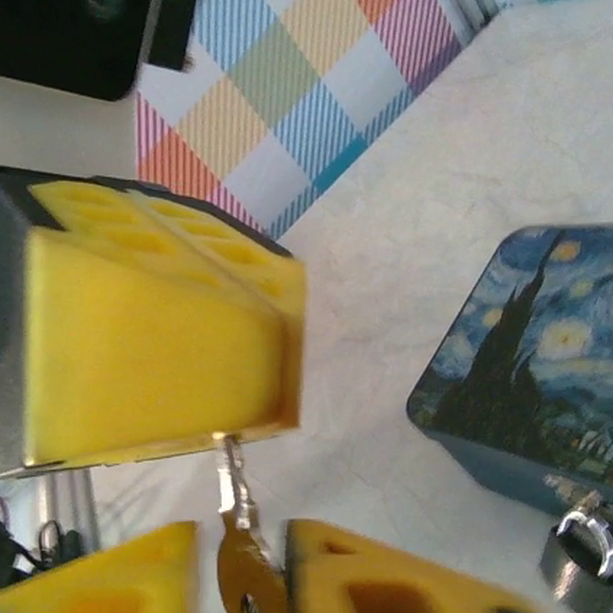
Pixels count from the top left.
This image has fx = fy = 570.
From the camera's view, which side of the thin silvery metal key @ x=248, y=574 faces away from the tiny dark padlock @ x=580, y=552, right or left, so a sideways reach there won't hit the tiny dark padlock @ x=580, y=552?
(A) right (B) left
B
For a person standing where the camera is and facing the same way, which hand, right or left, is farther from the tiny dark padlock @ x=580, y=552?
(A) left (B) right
A
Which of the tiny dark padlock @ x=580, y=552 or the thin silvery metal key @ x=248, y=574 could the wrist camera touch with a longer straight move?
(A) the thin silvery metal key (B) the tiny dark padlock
B
